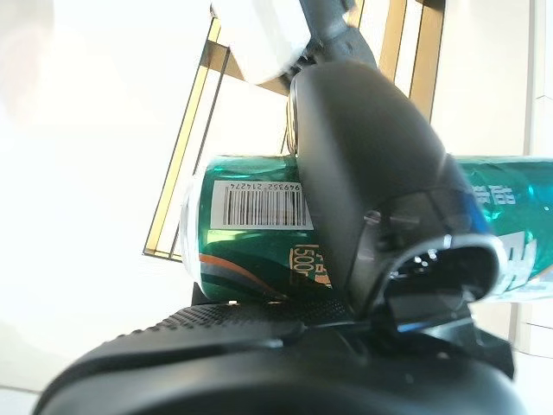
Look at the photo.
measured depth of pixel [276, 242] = 7.2 cm
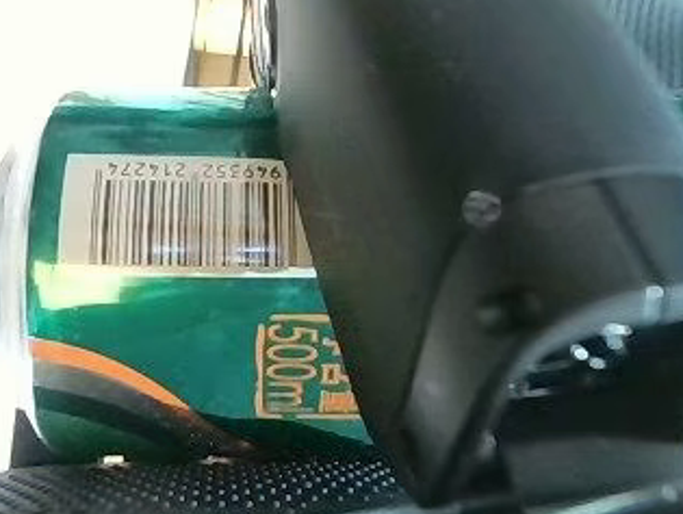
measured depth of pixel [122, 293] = 6.6 cm
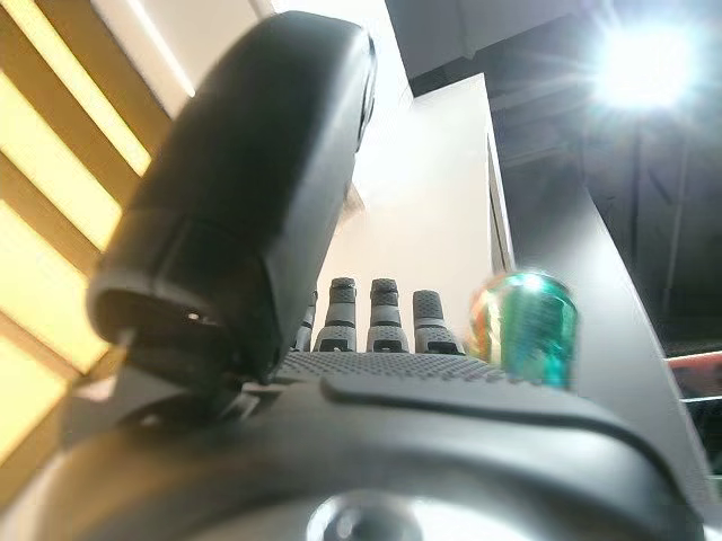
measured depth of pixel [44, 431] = 53.9 cm
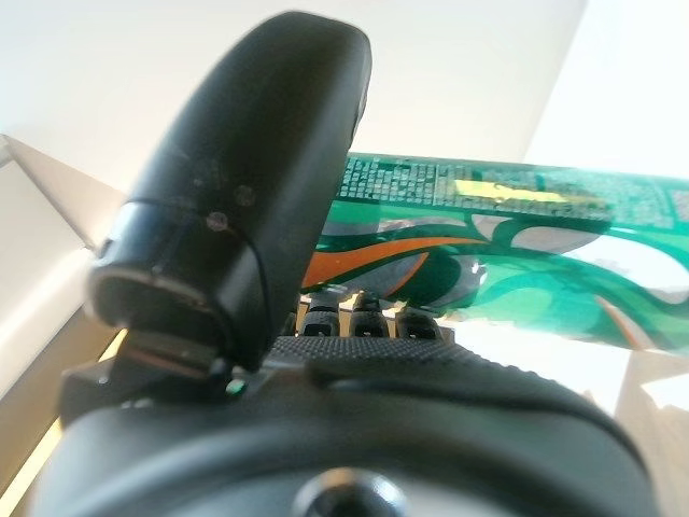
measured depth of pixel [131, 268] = 5.0 cm
